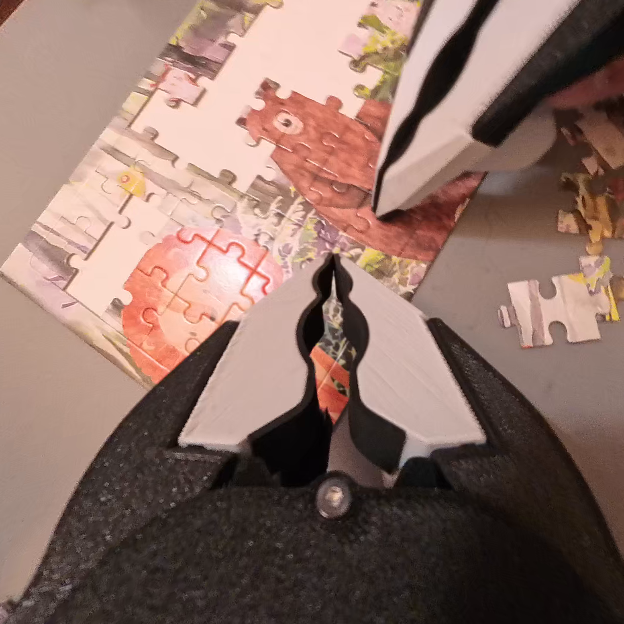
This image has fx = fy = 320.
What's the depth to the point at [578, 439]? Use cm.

13.8 centimeters

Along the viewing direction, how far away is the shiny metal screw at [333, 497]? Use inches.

2.2 inches

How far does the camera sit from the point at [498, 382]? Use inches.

2.9 inches

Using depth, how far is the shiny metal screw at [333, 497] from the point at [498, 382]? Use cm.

4.7 centimeters

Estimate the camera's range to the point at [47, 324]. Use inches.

7.9 inches

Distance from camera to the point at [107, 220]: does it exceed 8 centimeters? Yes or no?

yes

